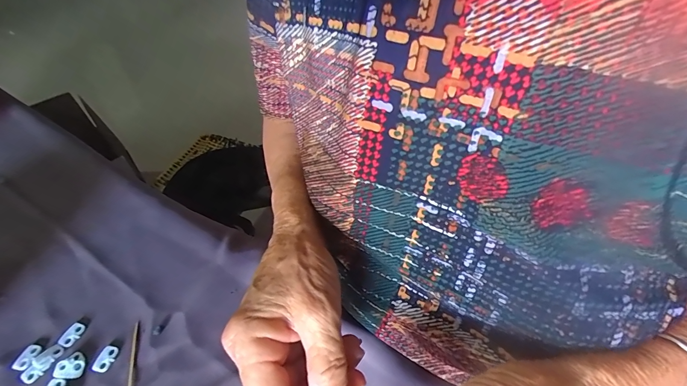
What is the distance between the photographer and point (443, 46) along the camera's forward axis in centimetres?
14.1

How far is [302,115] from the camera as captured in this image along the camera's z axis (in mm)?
256

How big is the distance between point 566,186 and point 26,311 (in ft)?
1.338

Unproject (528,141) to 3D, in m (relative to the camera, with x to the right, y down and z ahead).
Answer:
(0.078, -0.022, 0.139)

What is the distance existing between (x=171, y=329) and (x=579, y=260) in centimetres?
29.4

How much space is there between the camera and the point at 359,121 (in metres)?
0.183

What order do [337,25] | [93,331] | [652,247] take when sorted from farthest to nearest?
[93,331] → [337,25] → [652,247]

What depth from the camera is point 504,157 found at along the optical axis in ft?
0.484

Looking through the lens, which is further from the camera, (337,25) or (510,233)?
(337,25)

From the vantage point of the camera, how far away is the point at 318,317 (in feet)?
0.578

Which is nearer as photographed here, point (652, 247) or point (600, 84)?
point (600, 84)

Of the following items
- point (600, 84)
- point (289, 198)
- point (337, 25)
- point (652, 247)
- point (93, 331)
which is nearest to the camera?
point (600, 84)

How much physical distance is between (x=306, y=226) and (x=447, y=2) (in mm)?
146

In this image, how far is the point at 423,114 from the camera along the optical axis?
0.161m

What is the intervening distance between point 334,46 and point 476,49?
0.088 meters

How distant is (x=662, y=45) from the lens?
0.113 metres

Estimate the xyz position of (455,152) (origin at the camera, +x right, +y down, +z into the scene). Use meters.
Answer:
(0.056, -0.020, 0.165)

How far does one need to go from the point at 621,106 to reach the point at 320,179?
0.538ft

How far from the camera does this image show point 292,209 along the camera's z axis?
230 mm

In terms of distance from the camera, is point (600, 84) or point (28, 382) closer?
point (600, 84)

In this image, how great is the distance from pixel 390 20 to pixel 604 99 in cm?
9.3

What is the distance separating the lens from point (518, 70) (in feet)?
0.427

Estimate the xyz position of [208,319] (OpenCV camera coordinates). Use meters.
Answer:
(-0.115, 0.108, 0.281)
